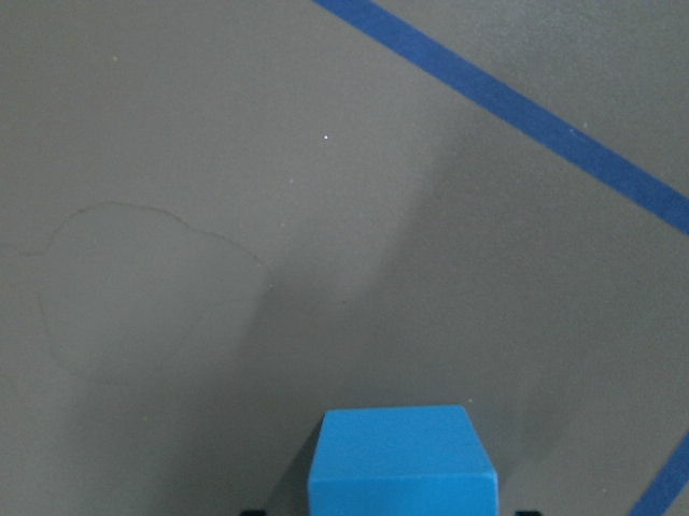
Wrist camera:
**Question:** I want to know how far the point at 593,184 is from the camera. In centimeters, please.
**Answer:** ~17 cm.

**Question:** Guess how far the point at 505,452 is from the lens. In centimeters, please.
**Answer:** ~18 cm.

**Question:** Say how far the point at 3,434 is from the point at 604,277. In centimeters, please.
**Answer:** ~23 cm.

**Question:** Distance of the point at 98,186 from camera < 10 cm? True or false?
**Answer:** False.

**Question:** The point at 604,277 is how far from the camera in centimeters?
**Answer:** ~17 cm.

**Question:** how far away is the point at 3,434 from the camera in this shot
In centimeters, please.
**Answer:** ~19 cm.

